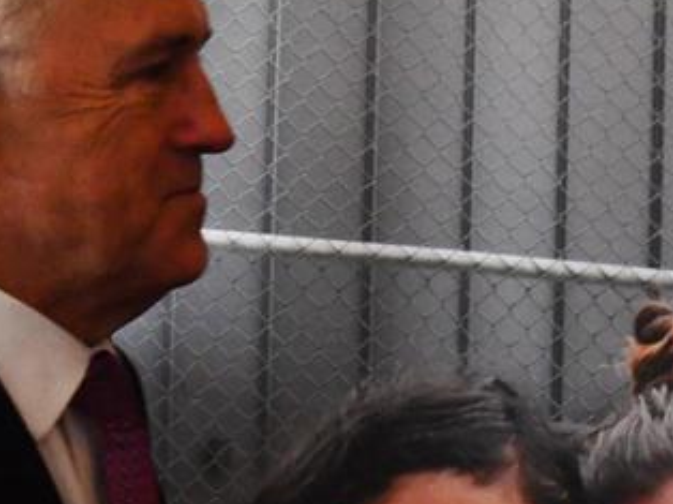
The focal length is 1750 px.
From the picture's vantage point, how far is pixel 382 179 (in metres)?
2.66

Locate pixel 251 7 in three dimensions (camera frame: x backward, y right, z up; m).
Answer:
(-2.70, -0.13, 0.38)

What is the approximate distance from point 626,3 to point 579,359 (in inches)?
20.9

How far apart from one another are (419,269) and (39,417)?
4.87 ft

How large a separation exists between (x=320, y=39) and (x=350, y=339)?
462 millimetres

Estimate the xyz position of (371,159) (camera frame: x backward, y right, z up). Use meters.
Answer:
(-2.66, 0.05, 0.14)

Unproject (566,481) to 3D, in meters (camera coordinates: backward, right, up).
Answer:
(-2.63, 0.34, -0.34)

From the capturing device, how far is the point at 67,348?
124 centimetres

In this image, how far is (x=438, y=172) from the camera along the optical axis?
265 cm

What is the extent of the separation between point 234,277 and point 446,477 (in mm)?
446

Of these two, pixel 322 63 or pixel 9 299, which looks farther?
pixel 322 63

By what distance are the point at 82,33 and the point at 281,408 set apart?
1.55 m

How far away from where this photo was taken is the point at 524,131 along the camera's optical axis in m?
2.63

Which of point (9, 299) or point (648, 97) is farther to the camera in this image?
point (648, 97)

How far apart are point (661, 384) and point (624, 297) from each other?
14 centimetres

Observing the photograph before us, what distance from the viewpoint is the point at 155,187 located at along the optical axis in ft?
4.32

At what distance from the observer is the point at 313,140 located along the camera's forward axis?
268cm

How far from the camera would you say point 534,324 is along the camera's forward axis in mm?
2609

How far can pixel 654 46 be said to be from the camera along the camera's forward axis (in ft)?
8.44

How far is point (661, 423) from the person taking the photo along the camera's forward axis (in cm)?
259
